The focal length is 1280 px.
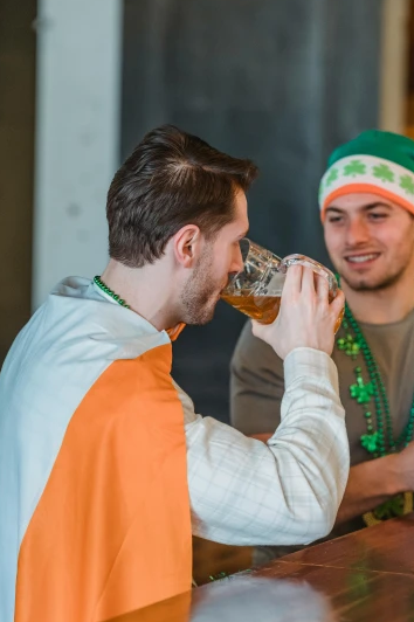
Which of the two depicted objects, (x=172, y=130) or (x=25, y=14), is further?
(x=25, y=14)

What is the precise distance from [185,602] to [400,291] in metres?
1.26

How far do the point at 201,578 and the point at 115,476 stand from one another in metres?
2.02

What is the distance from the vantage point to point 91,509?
63.9 inches

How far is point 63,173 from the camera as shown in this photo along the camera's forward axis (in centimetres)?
509

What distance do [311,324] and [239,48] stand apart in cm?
305

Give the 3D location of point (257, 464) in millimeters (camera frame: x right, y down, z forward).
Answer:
(67, 202, 1669)

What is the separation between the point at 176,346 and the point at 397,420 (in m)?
2.37

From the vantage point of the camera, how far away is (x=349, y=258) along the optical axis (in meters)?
2.62

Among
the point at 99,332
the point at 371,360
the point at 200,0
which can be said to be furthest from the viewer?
the point at 200,0

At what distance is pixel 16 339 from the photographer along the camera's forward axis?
185cm

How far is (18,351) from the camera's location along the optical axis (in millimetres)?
1790

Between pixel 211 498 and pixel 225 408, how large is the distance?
3.26 meters

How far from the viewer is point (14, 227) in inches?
208

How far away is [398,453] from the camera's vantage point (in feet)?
7.58

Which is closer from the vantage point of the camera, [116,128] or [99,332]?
[99,332]

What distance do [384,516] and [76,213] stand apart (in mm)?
2900

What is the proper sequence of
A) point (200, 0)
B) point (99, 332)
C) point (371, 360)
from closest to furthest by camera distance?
point (99, 332) < point (371, 360) < point (200, 0)

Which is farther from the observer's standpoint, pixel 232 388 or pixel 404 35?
pixel 404 35

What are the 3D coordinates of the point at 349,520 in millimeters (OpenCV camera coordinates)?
(268, 396, 2394)

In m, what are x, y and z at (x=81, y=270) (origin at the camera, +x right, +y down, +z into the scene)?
(-0.50, -0.16, 5.10)

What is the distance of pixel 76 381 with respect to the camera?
166cm

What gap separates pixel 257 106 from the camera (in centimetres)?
476
